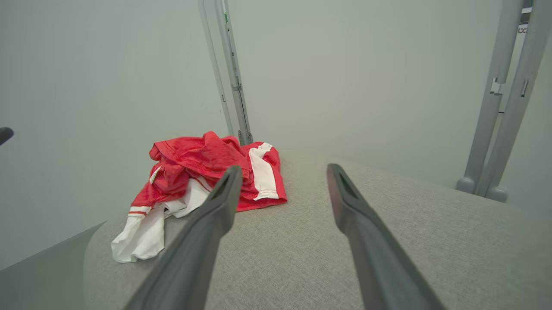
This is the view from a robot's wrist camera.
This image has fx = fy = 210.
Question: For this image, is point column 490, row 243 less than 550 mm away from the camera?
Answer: Yes

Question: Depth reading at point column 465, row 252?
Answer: Around 228 mm

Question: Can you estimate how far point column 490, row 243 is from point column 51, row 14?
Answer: Around 1199 mm

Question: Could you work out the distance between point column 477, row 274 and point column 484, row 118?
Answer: Around 473 mm

